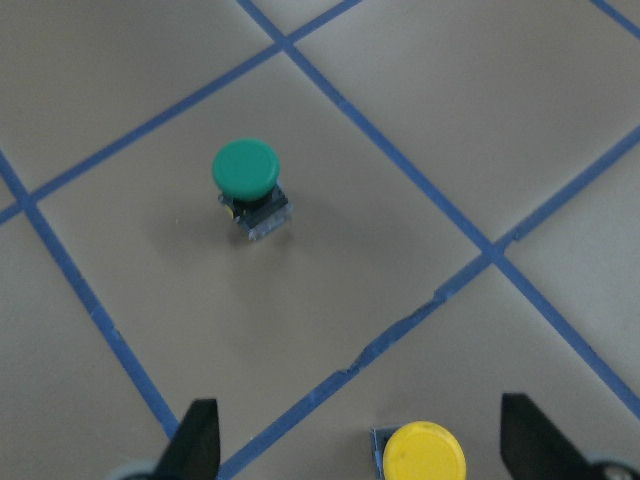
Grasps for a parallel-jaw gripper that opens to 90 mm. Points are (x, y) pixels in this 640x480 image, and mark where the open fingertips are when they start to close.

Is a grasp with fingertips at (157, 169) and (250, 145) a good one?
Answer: No

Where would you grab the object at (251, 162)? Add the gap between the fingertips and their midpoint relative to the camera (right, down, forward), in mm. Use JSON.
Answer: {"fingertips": [[206, 205], [299, 173]], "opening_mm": 61, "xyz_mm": [-43, -32, 292]}

